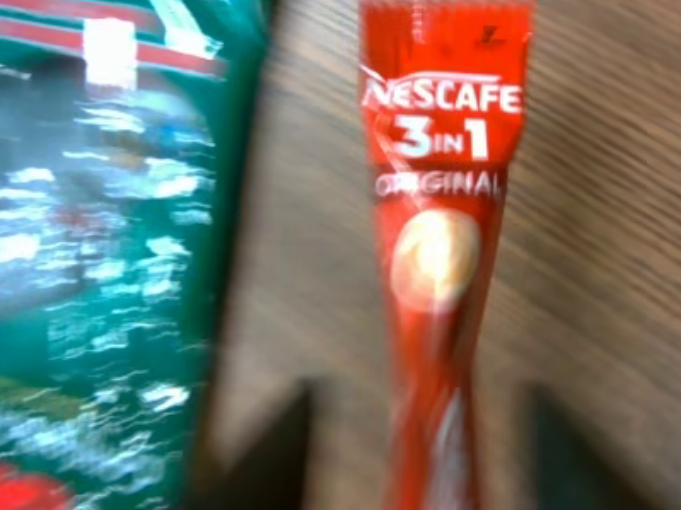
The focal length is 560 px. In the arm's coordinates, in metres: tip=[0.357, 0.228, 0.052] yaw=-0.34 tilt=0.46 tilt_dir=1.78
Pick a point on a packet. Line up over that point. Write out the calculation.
Packet: at (446, 46)
Spot straight below the gripper: (431, 389)
Error right in the picture: about 0.001 m
Error up in the picture: about 0.063 m
Picture right, in the arm's axes = (cos(yaw), sin(yaw)) = (cos(-0.34), sin(-0.34)) = (0.943, -0.333)
Picture up, in the arm's axes = (-sin(yaw), cos(yaw)) = (0.333, 0.943)
Move = error right * picture right + error up * picture up = 0.001 * (0.943, -0.333) + 0.063 * (0.333, 0.943) = (0.022, 0.059) m
Target = tip + move = (0.357, 0.228) + (0.022, 0.059) = (0.379, 0.287) m
Length of the move = sqrt(0.022^2 + 0.059^2) = 0.063 m
Lined up already (within 0.02 m)? 0.063 >= 0.02, so no
